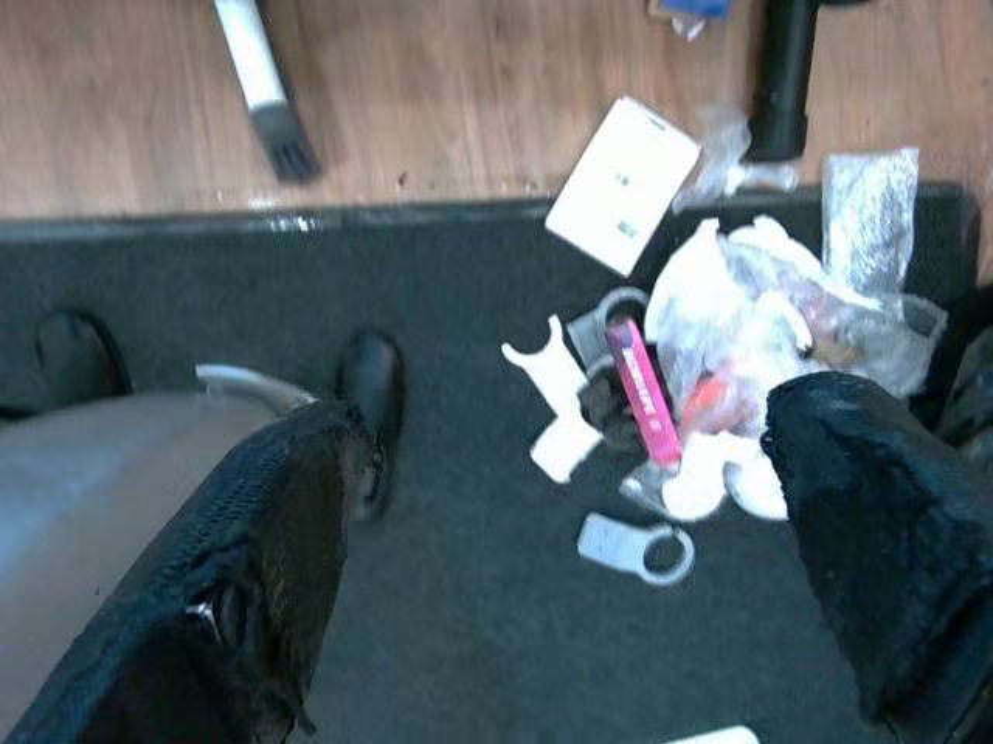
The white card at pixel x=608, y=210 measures 3.9 in across.
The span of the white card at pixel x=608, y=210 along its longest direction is 6.0 in.
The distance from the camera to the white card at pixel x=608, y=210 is 24.9 in.
